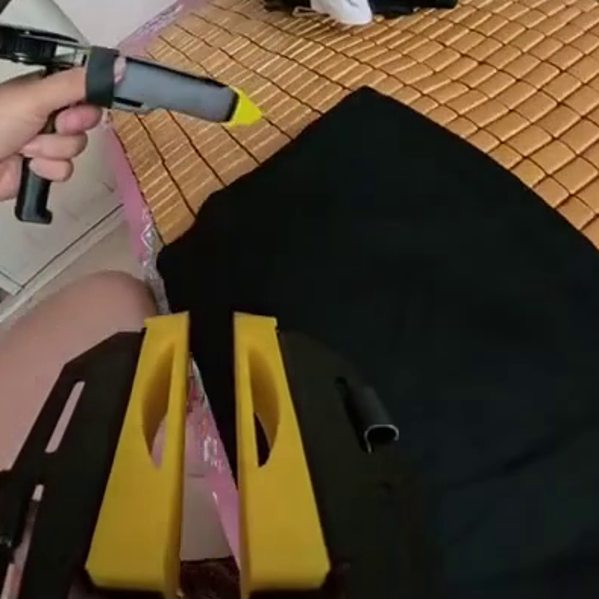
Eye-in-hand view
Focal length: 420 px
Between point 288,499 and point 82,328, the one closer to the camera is point 288,499.
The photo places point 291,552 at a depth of 6.0 centimetres.
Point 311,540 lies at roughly 6.3 centimetres from the camera.
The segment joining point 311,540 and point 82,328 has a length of 23.4 centimetres.
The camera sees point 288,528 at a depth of 6.4 centimetres.
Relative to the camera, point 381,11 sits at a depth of 46.1 centimetres.
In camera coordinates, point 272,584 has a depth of 5.6 centimetres.
